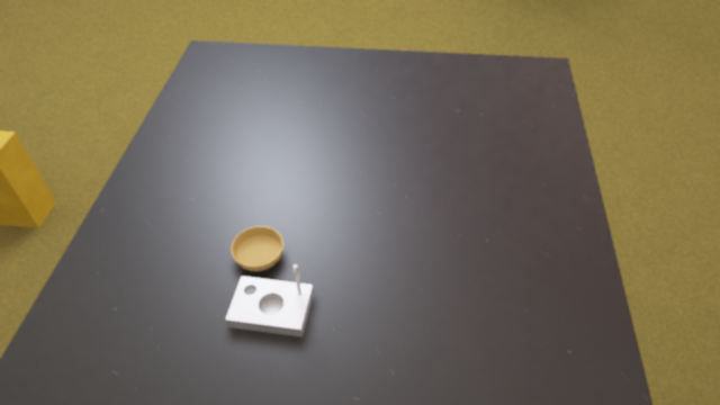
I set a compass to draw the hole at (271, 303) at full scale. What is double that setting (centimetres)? 3.3
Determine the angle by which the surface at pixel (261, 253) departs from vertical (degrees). 90
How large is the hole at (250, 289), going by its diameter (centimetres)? 1.7
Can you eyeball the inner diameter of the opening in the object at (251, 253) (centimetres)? 6.7
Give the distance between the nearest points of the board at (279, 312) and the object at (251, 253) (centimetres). 1.6
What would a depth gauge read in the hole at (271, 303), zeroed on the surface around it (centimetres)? 1.4
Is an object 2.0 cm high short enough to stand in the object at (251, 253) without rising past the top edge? nope
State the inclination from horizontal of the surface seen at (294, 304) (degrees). 0
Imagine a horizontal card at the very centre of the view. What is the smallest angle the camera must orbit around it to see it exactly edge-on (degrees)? 47
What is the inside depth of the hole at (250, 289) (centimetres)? 0.9
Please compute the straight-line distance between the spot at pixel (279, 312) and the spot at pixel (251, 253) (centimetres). 11.4
